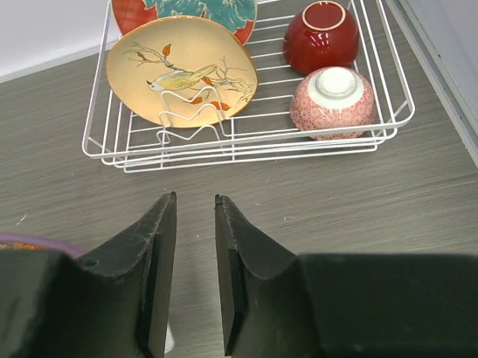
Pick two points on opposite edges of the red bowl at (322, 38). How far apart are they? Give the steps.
Physical span ≈ 10.4 cm
Edges: (284, 42), (357, 30)
Span in the image = sqrt((357 - 284)^2 + (42 - 30)^2) = 74 px
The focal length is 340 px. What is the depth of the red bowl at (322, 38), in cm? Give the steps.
Depth = focal length * physical span / span in the image = 340 * 10.4 / 74 = 47.8 cm
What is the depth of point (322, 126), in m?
0.449
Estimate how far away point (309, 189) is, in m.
0.472
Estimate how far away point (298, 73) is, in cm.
54.5
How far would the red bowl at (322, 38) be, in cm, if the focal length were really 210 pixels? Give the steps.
Depth = focal length * physical span / span in the image = 210 * 10.4 / 74 = 29.5 cm
